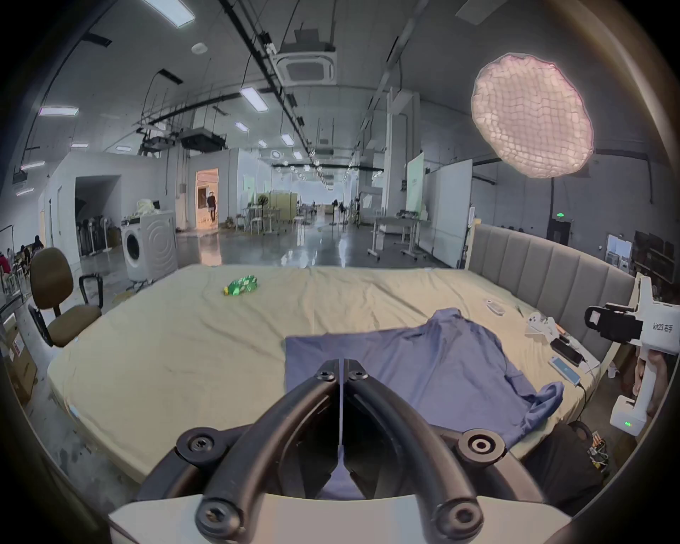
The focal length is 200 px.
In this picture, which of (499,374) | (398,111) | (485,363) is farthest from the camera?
(398,111)

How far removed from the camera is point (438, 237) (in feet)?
11.476

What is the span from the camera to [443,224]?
3.287 metres

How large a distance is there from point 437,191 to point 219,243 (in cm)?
498.8

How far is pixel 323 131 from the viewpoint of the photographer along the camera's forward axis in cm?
647.5

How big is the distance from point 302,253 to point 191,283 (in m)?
2.827

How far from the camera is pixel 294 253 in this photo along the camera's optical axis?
3.675 metres

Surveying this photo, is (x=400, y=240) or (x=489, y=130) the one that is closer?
(x=489, y=130)

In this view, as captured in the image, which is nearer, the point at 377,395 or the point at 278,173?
the point at 377,395

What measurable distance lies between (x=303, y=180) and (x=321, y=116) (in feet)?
8.781

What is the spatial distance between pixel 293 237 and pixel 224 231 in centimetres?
263.7

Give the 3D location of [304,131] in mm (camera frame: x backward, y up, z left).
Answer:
(-6380, 5389, 1379)

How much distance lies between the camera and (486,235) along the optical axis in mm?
1088

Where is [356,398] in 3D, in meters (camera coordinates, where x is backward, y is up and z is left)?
(-0.074, -0.052, -0.007)

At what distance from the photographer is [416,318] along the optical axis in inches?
26.75

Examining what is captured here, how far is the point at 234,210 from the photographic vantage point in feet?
20.146

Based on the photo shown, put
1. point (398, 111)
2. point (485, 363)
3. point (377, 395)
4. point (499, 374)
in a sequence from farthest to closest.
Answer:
1. point (398, 111)
2. point (485, 363)
3. point (499, 374)
4. point (377, 395)

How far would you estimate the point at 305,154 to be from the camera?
21.890ft

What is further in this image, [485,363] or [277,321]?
[277,321]

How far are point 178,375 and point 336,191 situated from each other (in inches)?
290.79

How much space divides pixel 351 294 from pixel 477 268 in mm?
959

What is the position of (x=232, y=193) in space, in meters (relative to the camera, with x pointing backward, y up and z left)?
(-5.994, 2.728, 3.701)

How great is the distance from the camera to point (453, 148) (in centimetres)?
610.1
